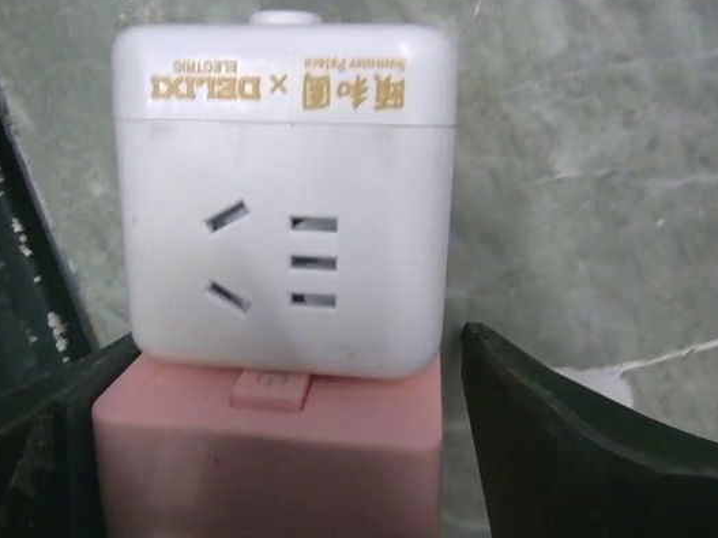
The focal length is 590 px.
From where the picture was taken, the white cube adapter near [286, 198] is about 0.089 m away.
The estimated depth of the pink cube adapter near [260, 484] from the camera is 0.090 m.
Between the spot at pixel [256, 361] and the spot at pixel [691, 496], the object deeper in the scene is the spot at pixel [256, 361].
The estimated depth of the spot at pixel [384, 303] from the camera is 0.091 m.
The spot at pixel [218, 96] has a depth from the camera of 0.087 m.
